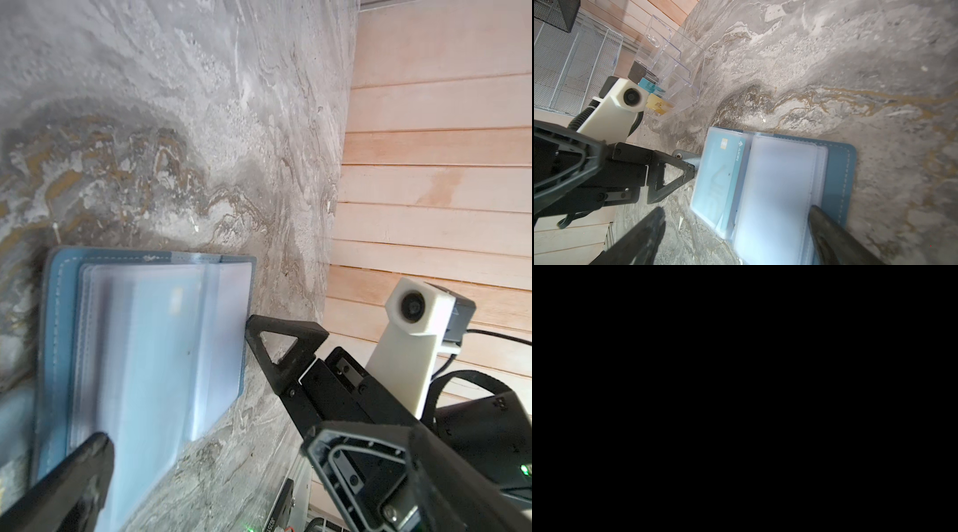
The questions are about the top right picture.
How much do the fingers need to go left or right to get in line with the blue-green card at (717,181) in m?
0.018 m left
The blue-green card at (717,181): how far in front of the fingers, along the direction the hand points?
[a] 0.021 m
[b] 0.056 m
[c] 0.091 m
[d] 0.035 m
b
